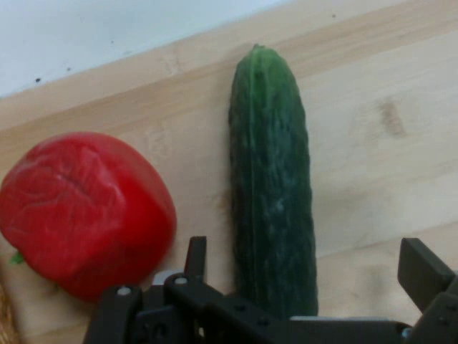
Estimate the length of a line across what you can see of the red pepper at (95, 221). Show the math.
Actual size ≈ 7.7 cm
Opposite edges: (32, 148), (144, 278)
Size in the image = √((144 − 32)² + (278 − 148)²) = 172 px
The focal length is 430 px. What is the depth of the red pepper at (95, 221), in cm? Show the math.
Distance from the camera = focal length × actual size / size in the image = 430 × 7.7 / 172 = 19.2 cm
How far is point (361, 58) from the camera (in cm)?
24.0
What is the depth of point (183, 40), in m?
0.254
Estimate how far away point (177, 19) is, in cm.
26.3
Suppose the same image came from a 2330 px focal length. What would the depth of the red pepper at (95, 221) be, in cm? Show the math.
Distance from the camera = focal length × actual size / size in the image = 2330 × 7.7 / 172 = 104.3 cm
